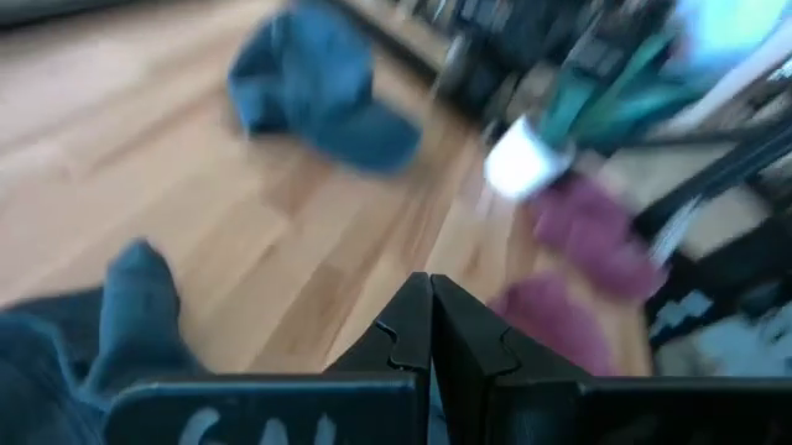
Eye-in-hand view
Is the hat located at (331, 110) less than 100 millimetres from the gripper's fingertips? Write 1 for yes and 0 for no. Answer: 0
Sideways adjustment for the brim located at (369, 140)? Roughly is fine. Answer: From here, 44 millimetres to the left.
How far does the hand have to reach forward to get level with the brim located at (369, 140)? Roughly is fine. Answer: Around 347 millimetres to go.
